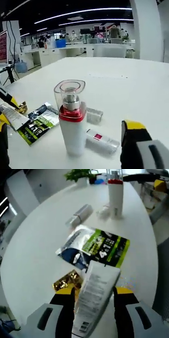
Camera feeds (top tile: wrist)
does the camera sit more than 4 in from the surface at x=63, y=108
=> Yes
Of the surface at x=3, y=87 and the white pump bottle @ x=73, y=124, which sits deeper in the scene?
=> surface at x=3, y=87
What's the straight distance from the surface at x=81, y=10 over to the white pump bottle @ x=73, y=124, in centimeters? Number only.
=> 495.5
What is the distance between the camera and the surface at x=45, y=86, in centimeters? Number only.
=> 50.1
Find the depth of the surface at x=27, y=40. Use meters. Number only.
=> 4.532
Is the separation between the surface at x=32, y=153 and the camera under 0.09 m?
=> No
